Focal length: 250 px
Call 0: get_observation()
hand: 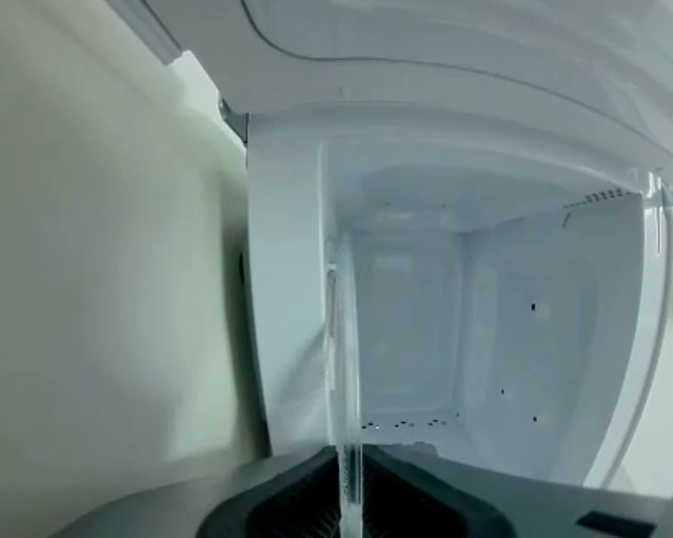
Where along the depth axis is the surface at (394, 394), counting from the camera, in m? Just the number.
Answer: 0.290
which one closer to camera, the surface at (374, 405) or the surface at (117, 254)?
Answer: surface at (117, 254)
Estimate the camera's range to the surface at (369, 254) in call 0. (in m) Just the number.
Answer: 0.291
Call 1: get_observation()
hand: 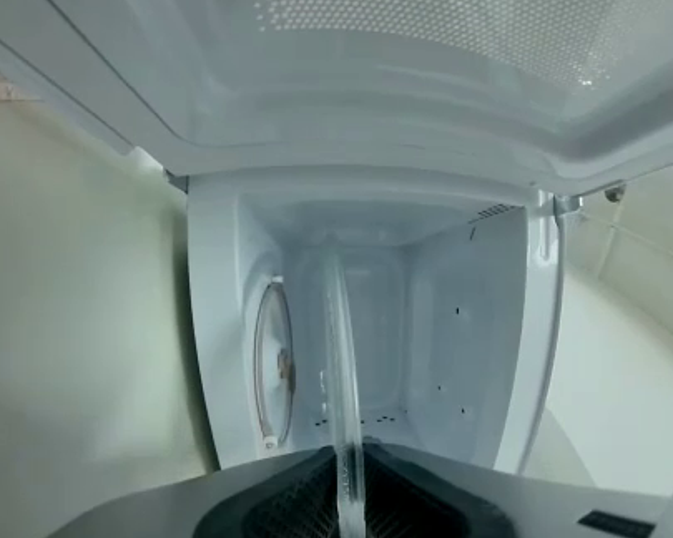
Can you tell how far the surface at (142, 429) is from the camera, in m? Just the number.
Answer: 0.116
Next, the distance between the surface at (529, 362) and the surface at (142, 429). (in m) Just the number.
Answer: 0.259
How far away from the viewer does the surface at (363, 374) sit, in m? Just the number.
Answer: 0.310
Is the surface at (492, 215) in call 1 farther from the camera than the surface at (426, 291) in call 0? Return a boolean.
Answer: false
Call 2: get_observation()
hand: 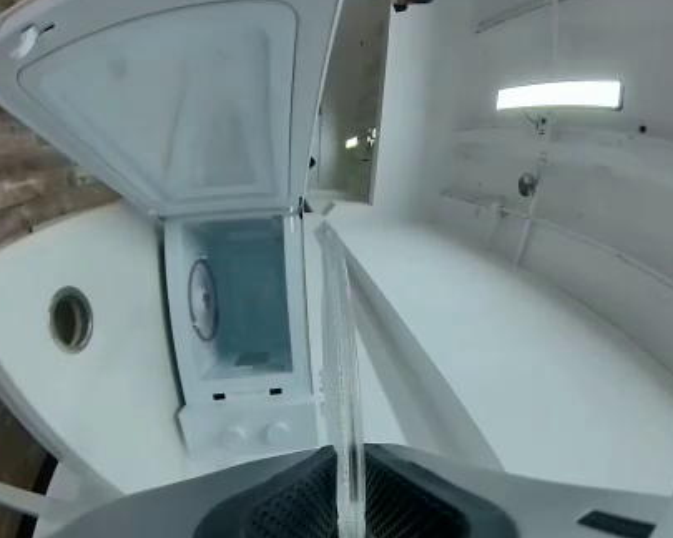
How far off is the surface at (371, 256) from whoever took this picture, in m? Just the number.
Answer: 1.892
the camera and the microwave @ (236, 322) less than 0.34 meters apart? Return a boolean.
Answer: false
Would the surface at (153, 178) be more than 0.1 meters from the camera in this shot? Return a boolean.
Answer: true
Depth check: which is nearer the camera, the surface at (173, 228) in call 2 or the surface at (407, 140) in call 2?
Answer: surface at (173, 228) in call 2
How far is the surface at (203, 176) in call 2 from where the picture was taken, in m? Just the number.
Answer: 0.320
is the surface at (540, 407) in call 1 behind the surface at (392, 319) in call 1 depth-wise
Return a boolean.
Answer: false
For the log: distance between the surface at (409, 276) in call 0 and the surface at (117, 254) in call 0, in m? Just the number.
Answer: 0.269
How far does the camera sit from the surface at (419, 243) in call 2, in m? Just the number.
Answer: 2.404
